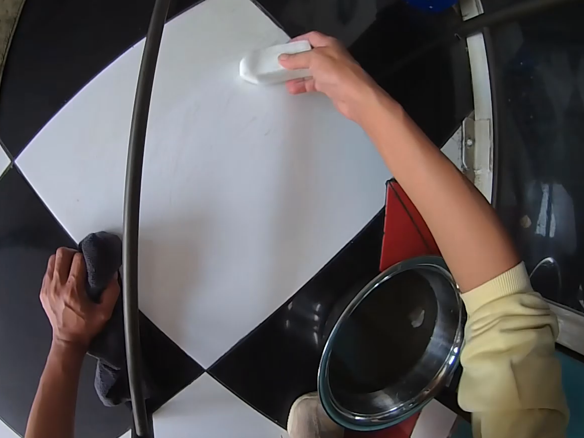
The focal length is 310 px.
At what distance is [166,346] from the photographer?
370mm

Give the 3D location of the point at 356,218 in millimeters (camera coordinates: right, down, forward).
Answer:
(93, -2, 444)

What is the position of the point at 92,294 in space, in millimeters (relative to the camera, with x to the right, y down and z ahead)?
(-224, 85, 289)

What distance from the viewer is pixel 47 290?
268 mm

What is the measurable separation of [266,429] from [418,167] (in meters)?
0.444

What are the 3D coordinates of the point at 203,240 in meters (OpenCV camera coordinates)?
(-0.111, 0.027, 0.375)

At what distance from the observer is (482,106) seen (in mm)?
483

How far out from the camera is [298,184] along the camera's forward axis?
1.348 ft

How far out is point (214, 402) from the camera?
39.3 cm

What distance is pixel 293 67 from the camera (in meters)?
0.319

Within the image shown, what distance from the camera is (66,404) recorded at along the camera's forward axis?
0.740ft

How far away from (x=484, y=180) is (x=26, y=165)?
0.733 metres

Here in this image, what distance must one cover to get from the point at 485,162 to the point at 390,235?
252 mm

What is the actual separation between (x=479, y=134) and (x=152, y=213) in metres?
0.573

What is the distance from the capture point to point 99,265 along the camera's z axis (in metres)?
0.293

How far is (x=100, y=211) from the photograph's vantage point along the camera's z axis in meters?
0.328
